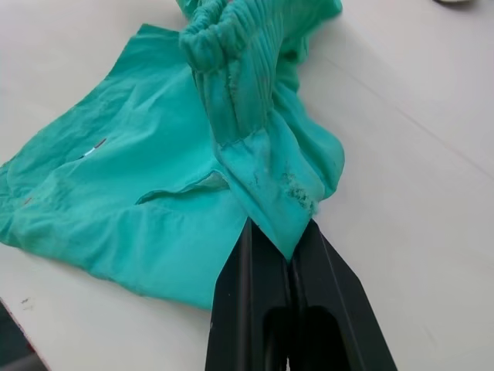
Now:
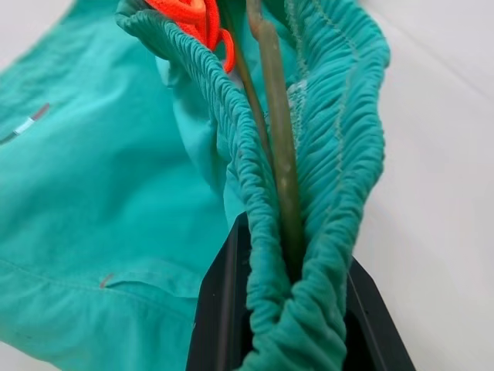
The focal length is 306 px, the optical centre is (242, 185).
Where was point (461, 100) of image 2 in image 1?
[399, 119]
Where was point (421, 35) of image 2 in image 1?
[365, 73]
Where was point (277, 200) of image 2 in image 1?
moved
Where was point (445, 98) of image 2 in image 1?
[386, 118]
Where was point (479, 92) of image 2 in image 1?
[411, 112]
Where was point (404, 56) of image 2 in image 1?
[354, 89]
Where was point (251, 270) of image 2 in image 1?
moved
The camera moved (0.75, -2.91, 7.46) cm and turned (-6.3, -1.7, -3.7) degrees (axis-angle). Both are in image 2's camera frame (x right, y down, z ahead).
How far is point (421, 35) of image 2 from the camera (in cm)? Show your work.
Same point in image 1: (365, 73)
Lens distortion: small
Corrected for the turn = (365, 73) rotated by (6.3, 1.7, 3.7) degrees = (390, 40)
Parallax in x = 390 − 421 = -31 px
Pixels from centre = 390 − 242 = 148 px
Depth = (focal length × move right − pixels from centre × move ahead) / parallax = (306 × 0.75 − 148 × 7.46) / (-31) = (229.5 − 1104.08) / (-31) = -874.58 / (-31) = 28.2 cm
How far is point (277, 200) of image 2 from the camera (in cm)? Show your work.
Same point in image 1: it moved, so can't triangulate
Estimated depth ≈ 7.1 cm
